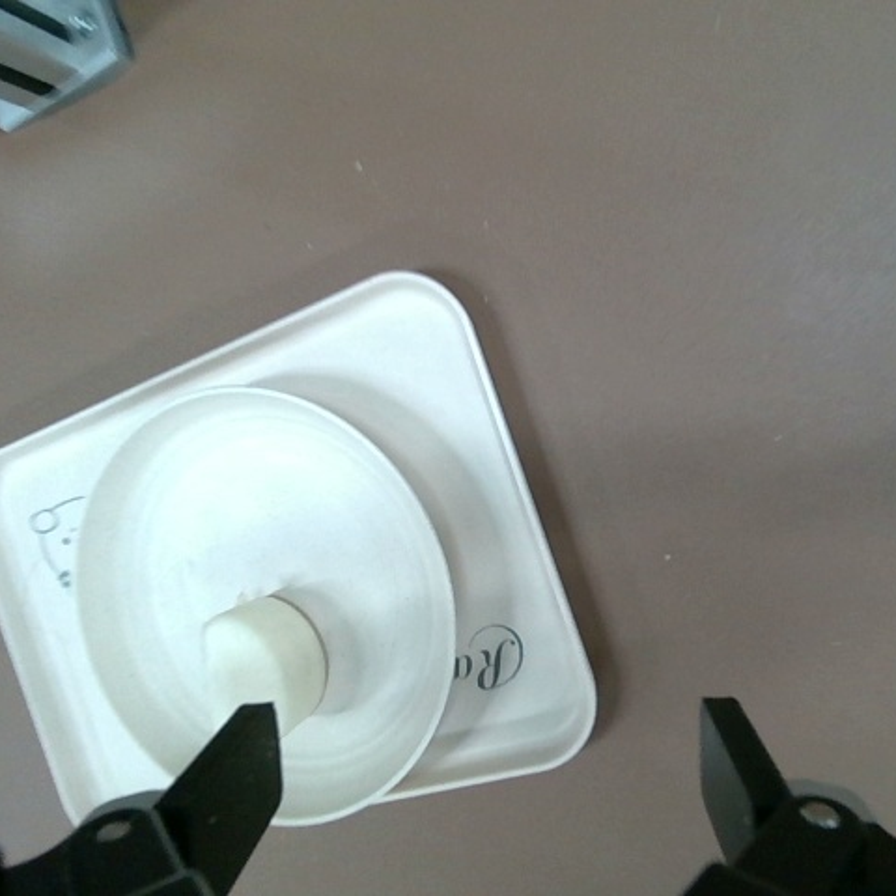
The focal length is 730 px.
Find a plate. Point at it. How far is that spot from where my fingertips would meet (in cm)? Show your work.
Where the fingertips would meet: at (490, 714), depth ≈ 16.4 cm
Plate: at (245, 495), depth ≈ 33.6 cm
Ahead = object depth - fingertip depth = 33.6 - 16.4 = 17.2 cm
Right of the fingertips ≈ -12.6 cm
Down from the fingertips ≈ -3.9 cm
Distance = sqrt(ahead^2 + right^2 + down^2) = sqrt(17.2^2 + (-12.6)^2 + (-3.9)^2) = 21.7 cm
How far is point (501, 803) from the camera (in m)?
0.324
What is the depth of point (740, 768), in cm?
11.9
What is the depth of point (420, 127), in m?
0.301
